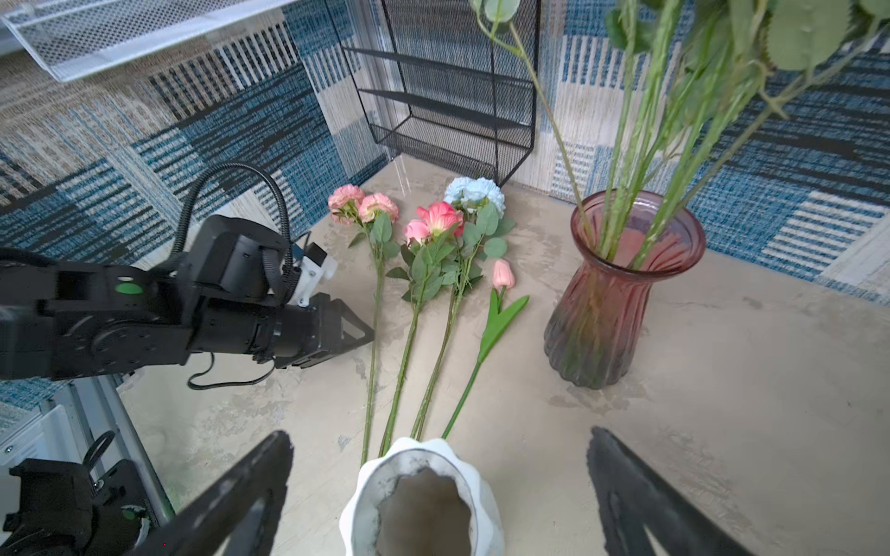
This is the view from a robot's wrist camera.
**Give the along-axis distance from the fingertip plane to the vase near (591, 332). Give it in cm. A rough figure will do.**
Around 21 centimetres

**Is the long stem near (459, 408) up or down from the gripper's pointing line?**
Down

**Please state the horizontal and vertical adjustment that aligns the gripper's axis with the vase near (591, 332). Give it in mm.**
159 millimetres to the right, then 112 millimetres down

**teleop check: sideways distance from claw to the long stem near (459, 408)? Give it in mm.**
22 millimetres to the right

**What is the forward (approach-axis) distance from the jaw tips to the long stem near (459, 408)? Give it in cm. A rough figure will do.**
Around 23 centimetres

